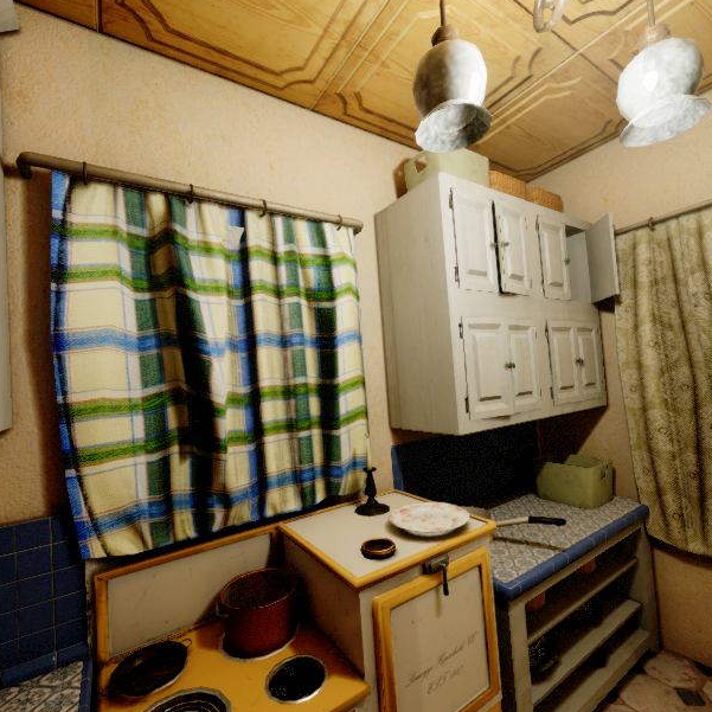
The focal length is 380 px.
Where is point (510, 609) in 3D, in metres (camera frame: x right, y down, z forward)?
(0.58, 0.96, 1.40)

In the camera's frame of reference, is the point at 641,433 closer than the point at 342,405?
No

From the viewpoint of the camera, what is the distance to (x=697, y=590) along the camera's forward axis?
194 centimetres

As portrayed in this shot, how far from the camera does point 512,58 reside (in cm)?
162

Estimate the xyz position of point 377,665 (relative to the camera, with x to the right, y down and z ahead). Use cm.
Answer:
(6, 88, 106)

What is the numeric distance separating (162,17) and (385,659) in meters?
2.21

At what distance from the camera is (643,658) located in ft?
6.54

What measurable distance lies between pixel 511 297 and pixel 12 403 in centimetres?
196

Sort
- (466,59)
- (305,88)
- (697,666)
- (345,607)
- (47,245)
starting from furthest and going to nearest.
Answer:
(697,666), (305,88), (47,245), (345,607), (466,59)

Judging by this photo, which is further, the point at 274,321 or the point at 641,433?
the point at 641,433

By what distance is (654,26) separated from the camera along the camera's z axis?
1071 millimetres

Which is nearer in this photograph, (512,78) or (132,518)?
(132,518)

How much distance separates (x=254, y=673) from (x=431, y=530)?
0.69m

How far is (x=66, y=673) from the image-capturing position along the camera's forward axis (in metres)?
1.11

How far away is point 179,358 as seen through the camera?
1.38m

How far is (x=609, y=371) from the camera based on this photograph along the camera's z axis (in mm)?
2277

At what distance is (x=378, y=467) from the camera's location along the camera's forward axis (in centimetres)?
189

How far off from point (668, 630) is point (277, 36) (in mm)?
3453

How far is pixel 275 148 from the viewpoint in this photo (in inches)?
68.6

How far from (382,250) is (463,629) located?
1646mm

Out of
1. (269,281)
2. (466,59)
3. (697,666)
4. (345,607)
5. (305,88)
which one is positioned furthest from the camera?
(697,666)

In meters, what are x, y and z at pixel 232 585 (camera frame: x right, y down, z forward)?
(-0.45, 0.84, 1.37)

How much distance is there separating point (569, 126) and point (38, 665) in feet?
10.5
